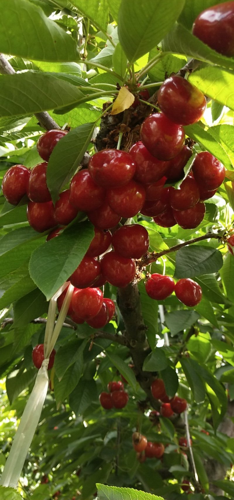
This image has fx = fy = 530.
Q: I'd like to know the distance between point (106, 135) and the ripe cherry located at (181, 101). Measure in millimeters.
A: roughly 88 millimeters
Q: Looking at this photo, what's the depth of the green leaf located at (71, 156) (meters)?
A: roughly 0.299 meters
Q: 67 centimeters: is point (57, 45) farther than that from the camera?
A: nope
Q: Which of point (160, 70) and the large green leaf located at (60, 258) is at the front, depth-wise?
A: the large green leaf located at (60, 258)
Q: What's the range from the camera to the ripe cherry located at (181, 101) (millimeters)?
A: roughly 249 millimeters
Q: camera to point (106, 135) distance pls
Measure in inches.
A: roughly 12.9 inches
